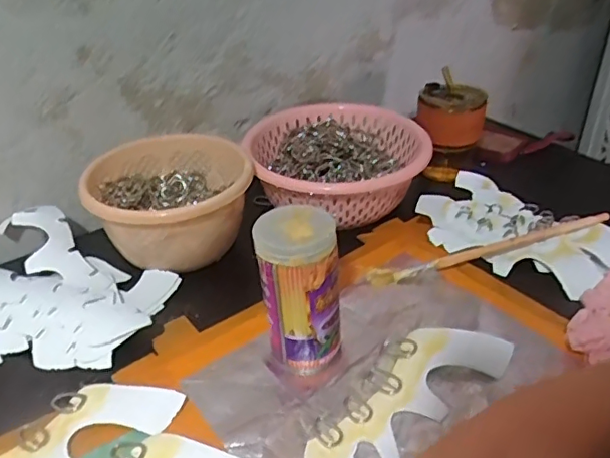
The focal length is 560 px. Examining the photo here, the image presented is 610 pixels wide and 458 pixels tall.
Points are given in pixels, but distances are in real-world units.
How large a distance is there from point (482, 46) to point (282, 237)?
501 millimetres

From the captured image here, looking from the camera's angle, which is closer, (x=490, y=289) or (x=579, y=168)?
(x=490, y=289)

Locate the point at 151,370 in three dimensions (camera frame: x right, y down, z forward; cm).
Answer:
(-13.4, 12.4, 49.2)

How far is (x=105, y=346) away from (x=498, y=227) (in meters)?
0.42

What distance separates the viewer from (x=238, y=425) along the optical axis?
1.454 ft

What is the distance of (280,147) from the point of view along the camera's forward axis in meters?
0.71

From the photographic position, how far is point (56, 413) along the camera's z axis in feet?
1.50

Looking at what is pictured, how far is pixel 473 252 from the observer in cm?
58.0

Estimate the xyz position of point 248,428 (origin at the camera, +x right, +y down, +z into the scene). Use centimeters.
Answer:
(-4.4, 15.6, 44.0)

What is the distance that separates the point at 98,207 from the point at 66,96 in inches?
5.56

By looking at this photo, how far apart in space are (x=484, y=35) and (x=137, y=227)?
0.52 metres

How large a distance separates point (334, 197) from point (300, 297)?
0.588 feet

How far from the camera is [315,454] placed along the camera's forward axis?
0.42 m

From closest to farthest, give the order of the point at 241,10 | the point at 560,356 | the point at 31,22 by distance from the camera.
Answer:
the point at 560,356 → the point at 31,22 → the point at 241,10

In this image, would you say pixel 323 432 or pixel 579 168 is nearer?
pixel 323 432

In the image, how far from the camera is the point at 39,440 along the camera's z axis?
436mm

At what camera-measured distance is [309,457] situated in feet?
1.37

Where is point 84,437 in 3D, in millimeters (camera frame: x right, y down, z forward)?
(-172, 162, 438)

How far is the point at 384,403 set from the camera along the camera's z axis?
0.46m

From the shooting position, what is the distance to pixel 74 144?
0.62m

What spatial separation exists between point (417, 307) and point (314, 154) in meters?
0.25

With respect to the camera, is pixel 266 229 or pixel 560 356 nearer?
pixel 266 229

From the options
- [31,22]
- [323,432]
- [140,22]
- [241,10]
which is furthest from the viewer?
[241,10]
